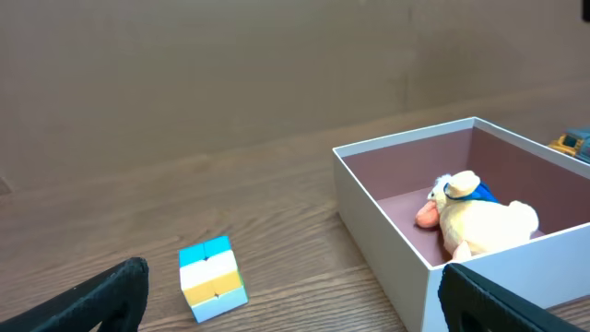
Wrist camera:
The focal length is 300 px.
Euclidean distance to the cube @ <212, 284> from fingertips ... 0.192 meters
